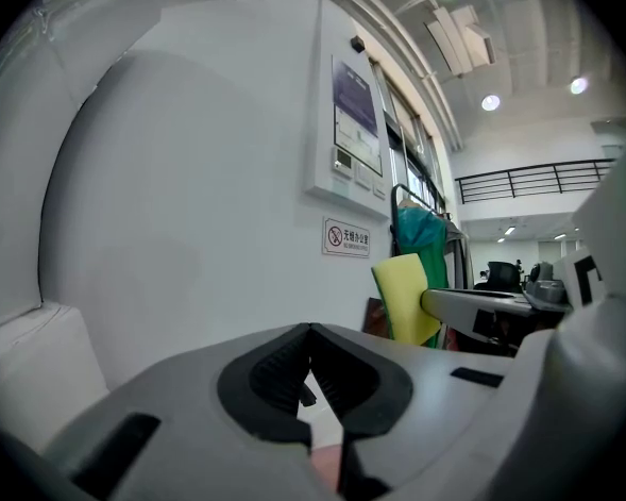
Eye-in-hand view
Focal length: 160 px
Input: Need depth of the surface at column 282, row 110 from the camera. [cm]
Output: It's about 39.4 cm away.
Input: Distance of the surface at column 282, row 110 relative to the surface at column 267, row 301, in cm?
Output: I get 55.9 cm.
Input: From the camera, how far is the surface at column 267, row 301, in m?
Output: Roughly 0.372 m.
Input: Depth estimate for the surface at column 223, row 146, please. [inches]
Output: It's about 11.9 in away.
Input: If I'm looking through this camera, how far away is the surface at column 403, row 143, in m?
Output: 1.572 m, roughly.
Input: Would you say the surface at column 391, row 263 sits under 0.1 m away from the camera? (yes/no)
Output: No.
